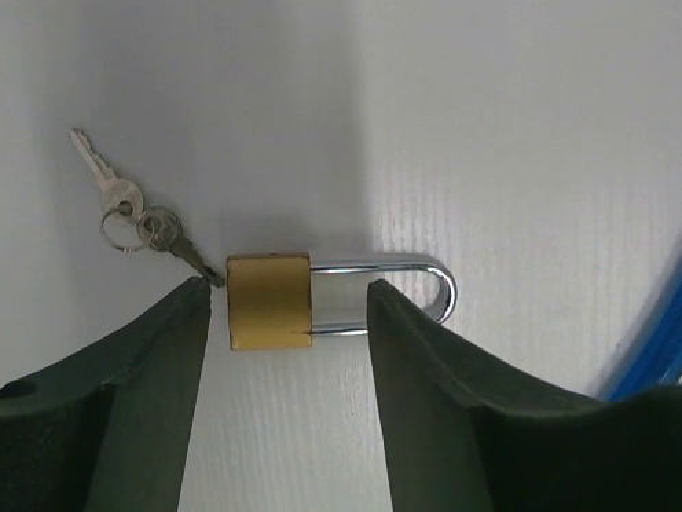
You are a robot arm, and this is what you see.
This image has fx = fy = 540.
The key at (186, 253) — how far ahead of the fingertips along the approach axis? Report lengths in inches. Answer in a sentence.
The key at (186, 253) is 0.9 inches ahead.
Test item: indicate whether the key at (186, 253) is located left or right of the gripper. Tell me briefly.
My answer: left.
how far left or right do the fingers have to go to be in line with the brass padlock at (268, 300)
Report lengths in inches. Answer in a sentence.
I'd say 0.2 inches to the left.
